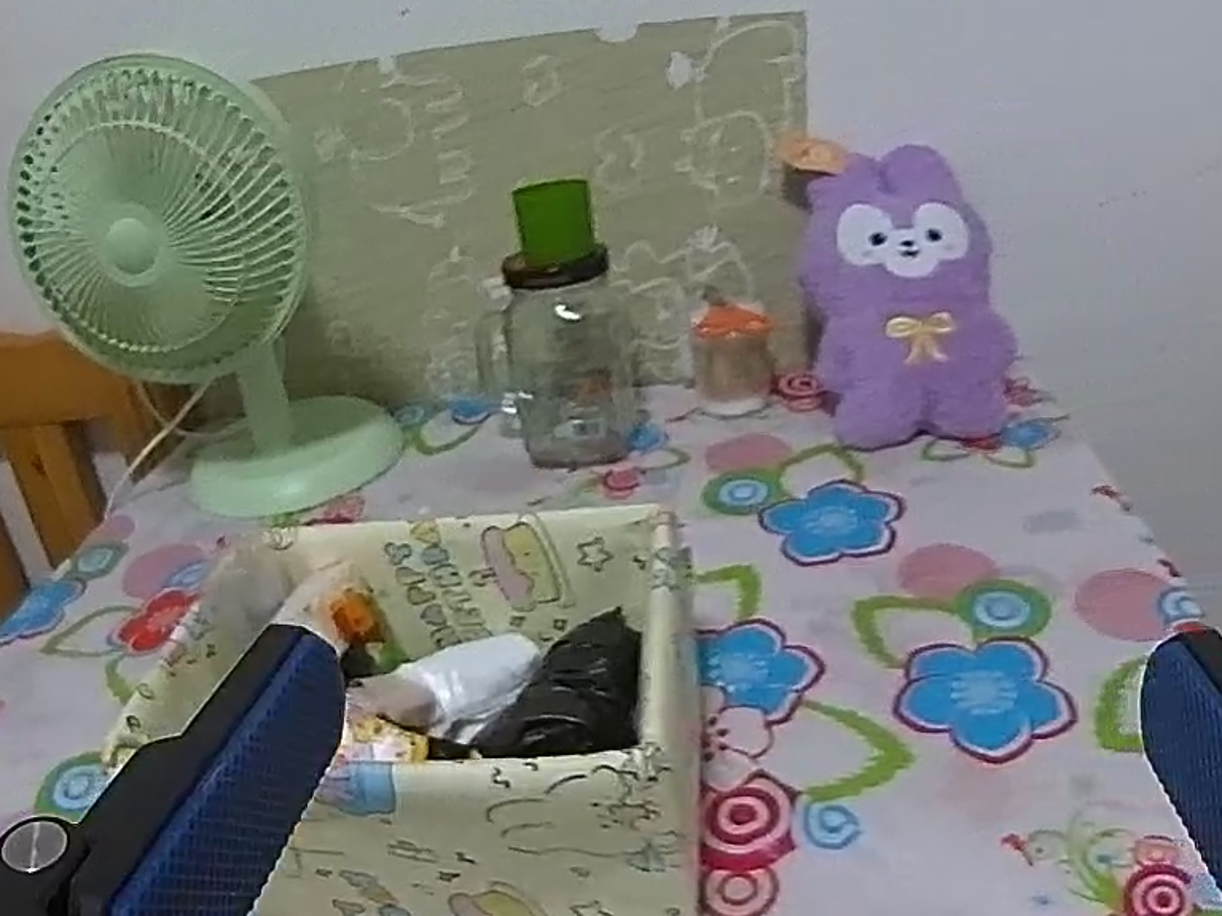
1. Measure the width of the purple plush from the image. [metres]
0.120 metres.
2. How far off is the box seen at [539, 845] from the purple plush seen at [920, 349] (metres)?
0.431 metres.
